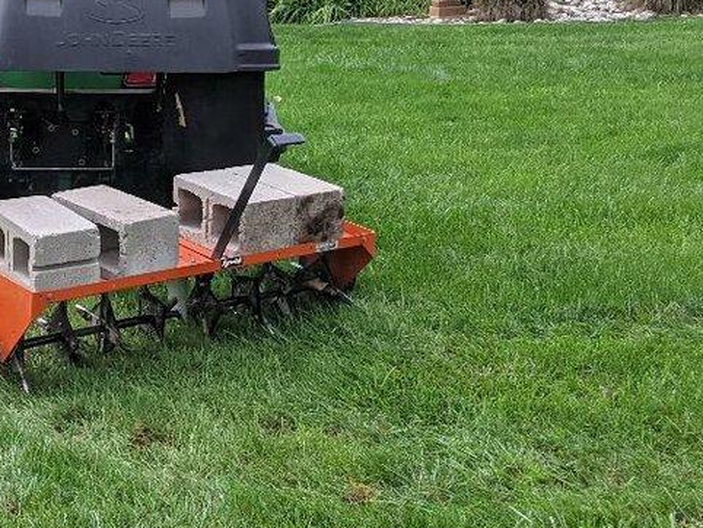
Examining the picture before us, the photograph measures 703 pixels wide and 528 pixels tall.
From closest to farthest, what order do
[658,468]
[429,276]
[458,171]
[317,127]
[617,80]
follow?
[658,468] < [429,276] < [458,171] < [317,127] < [617,80]

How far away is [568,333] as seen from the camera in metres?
4.15

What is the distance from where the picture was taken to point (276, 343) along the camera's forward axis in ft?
13.5

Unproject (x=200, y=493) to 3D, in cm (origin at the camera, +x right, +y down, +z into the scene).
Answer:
(-36, 55, 312)

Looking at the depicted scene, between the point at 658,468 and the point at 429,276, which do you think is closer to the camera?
the point at 658,468

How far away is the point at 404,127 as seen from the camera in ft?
25.1

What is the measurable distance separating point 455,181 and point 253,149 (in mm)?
2068

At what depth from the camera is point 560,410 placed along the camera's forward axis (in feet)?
11.7

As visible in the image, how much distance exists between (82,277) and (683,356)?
1763 millimetres

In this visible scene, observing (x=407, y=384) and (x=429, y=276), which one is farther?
(x=429, y=276)

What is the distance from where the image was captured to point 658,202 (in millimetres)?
5695

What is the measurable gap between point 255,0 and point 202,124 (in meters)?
0.46

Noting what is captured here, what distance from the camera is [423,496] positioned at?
3.12 meters

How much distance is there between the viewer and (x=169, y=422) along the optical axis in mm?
3559

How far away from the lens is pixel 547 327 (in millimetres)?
4198

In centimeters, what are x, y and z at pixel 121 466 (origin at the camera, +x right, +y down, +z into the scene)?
(-58, 51, 327)

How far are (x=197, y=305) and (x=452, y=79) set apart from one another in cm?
563

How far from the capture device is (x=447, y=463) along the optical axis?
3277mm

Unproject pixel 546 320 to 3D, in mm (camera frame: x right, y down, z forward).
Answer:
(617, 175, 4272)

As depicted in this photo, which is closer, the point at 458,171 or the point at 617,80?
the point at 458,171

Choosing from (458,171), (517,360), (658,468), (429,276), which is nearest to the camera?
(658,468)

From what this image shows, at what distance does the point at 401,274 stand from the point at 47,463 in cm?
180

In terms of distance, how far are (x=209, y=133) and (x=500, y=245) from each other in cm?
139
